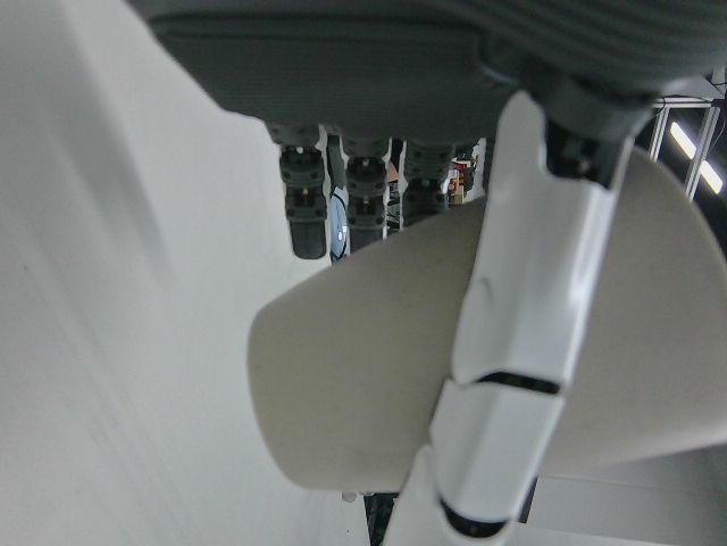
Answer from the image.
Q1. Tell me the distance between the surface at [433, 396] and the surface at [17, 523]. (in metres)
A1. 0.212 m

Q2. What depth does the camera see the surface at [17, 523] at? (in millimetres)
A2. 219 mm

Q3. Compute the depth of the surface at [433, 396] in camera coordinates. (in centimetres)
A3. 10.4 cm

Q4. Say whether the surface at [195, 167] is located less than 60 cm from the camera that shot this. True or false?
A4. true

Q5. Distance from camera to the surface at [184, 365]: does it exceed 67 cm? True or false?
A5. false

